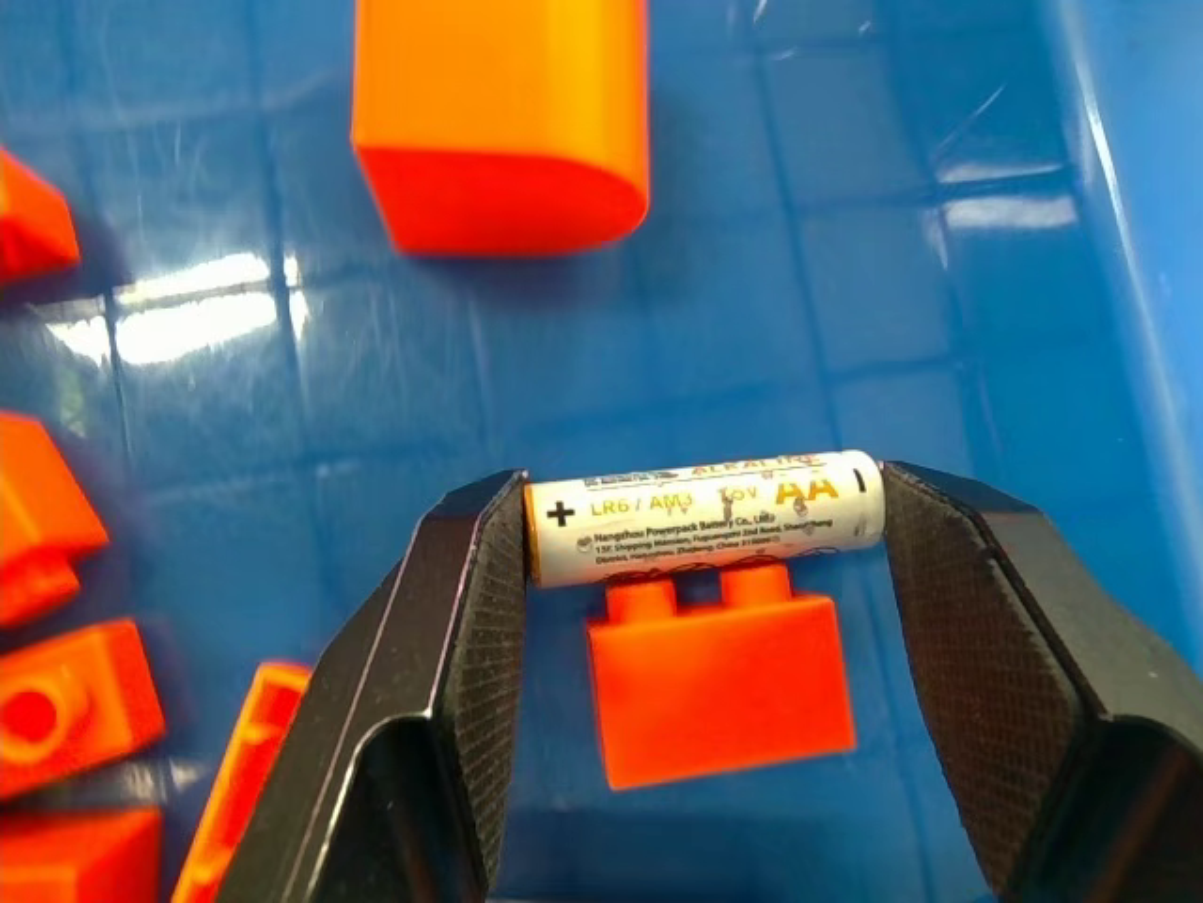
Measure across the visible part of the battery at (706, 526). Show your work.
True size ~ 1.4 cm
Edges: (700, 466), (711, 566)
Size in pixels = sqrt((711 - 700)**2 + (566 - 466)**2) = 101 px
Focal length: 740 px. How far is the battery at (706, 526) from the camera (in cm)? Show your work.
Depth = focal length * true size / size in pixels = 740 * 1.4 / 101 = 10.3 cm
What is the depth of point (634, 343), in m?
0.119
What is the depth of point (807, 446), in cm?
12.0
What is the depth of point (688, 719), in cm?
9.8
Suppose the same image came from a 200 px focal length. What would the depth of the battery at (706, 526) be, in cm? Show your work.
Depth = focal length * true size / size in pixels = 200 * 1.4 / 101 = 2.8 cm
